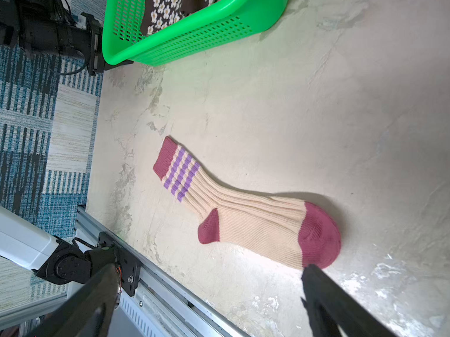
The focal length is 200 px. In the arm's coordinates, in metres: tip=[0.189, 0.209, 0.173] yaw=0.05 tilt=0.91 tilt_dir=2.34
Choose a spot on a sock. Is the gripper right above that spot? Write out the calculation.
Sock: pixel (284, 228)
Where the gripper would land: (304, 237)
Gap right in the image ≈ -0.023 m
Gap up in the image ≈ 0.006 m
Image right, in the arm's axes = (cos(yaw), sin(yaw)) = (cos(0.05), sin(0.05)) = (0.999, 0.050)
Image up, in the arm's axes = (-sin(yaw), cos(yaw)) = (-0.050, 0.999)
Move = gap right × image right + gap up × image up = -0.023 × (0.999, 0.050) + 0.006 × (-0.050, 0.999) = (-0.023, 0.005) m
Goal = tip + move = (0.189, 0.209) + (-0.023, 0.005) = (0.166, 0.214) m
Distance to move = √((-0.023)² + 0.005²) = 0.024 m
Lined up (within 0.02 m)? 0.024 ≥ 0.02, so no
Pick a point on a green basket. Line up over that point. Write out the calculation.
Green basket: pixel (245, 13)
Where the gripper would land: (304, 237)
Gap right in the image ≈ -0.031 m
Gap up in the image ≈ 0.233 m
Image right, in the arm's axes = (cos(yaw), sin(yaw)) = (cos(0.05), sin(0.05)) = (0.999, 0.050)
Image up, in the arm's axes = (-sin(yaw), cos(yaw)) = (-0.050, 0.999)
Move = gap right × image right + gap up × image up = -0.031 × (0.999, 0.050) + 0.233 × (-0.050, 0.999) = (-0.043, 0.231) m
Goal = tip + move = (0.189, 0.209) + (-0.043, 0.231) = (0.146, 0.440) m
Distance to move = √((-0.043)² + 0.231²) = 0.235 m
Lined up already (within 0.02 m)? 0.235 ≥ 0.02, so no
